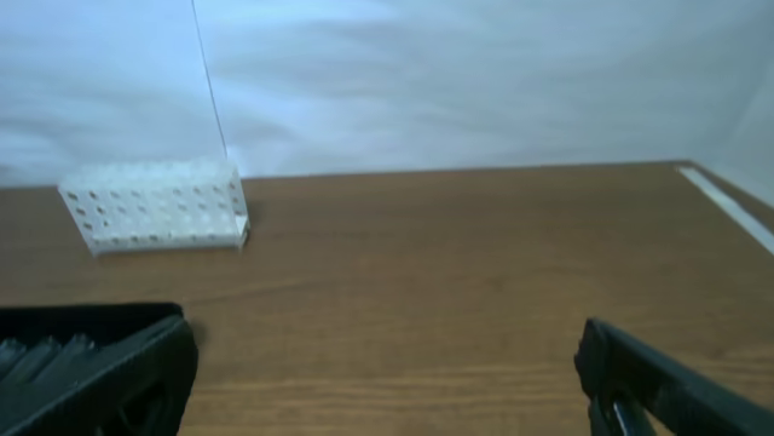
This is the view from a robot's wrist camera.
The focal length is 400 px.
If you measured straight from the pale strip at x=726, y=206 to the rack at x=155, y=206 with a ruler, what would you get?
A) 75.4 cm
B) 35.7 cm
A
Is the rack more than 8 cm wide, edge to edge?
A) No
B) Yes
B
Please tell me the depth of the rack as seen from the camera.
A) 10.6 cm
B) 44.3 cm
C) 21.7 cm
B
